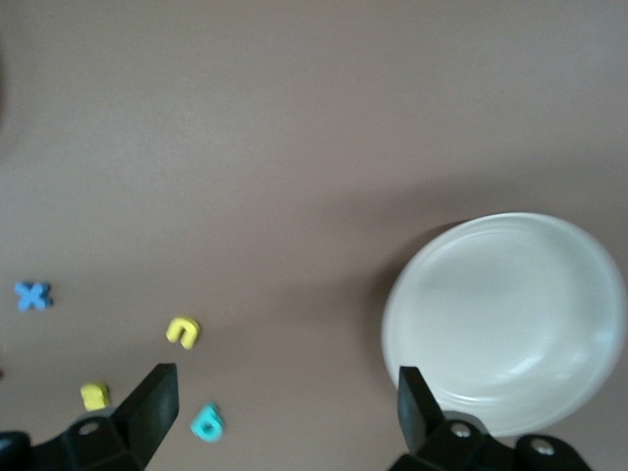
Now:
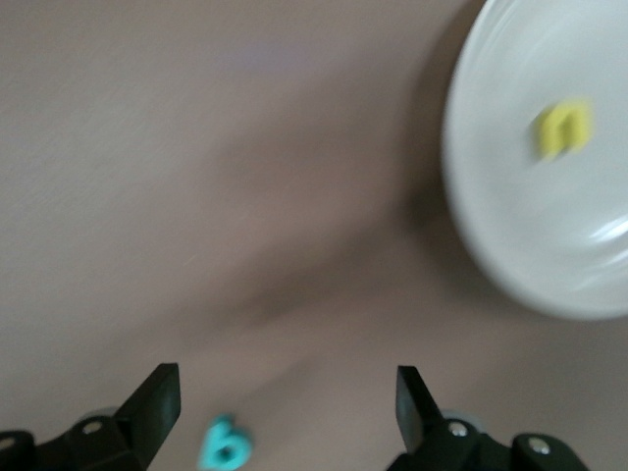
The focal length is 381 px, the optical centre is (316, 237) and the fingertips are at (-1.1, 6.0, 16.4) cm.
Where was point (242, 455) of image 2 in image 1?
[218, 432]
